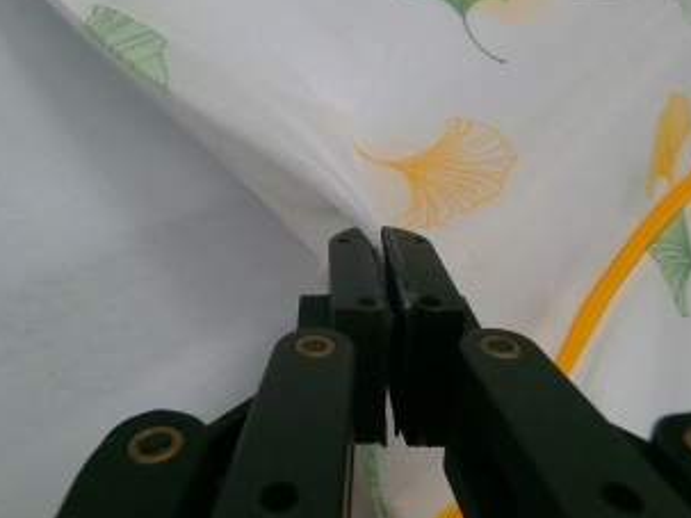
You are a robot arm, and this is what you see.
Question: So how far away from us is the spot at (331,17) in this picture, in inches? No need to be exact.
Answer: 7 inches

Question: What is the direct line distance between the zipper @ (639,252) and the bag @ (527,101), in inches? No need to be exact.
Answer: 3 inches

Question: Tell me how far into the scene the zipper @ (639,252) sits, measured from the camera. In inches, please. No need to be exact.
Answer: 8 inches

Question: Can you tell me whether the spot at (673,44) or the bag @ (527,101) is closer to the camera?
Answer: the bag @ (527,101)

